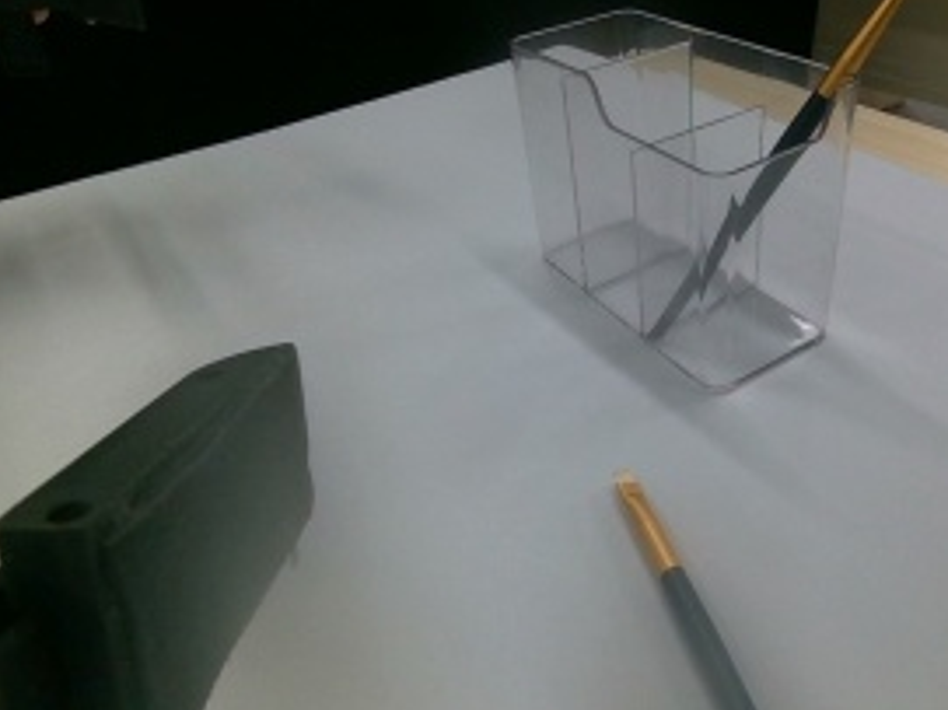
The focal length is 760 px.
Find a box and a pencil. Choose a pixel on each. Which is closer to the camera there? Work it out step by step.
Box: at (662, 106), depth ≈ 29.9 cm
Pencil: at (732, 701), depth ≈ 17.7 cm
Comparison: 17.7 < 29.9
Answer: pencil
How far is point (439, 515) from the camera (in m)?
0.236
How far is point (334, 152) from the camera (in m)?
0.484
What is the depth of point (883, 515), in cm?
22.1
